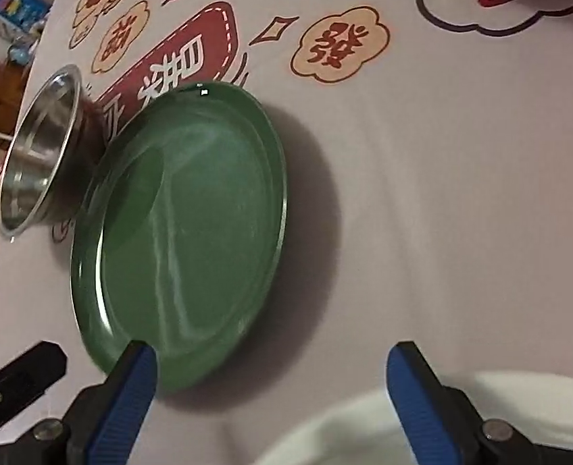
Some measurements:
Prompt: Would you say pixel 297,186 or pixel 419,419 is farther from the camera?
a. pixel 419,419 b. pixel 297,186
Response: b.

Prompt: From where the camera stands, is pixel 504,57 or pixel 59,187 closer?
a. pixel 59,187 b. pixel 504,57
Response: b.

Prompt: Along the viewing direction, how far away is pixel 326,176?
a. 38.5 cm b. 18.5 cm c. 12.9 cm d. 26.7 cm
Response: b.

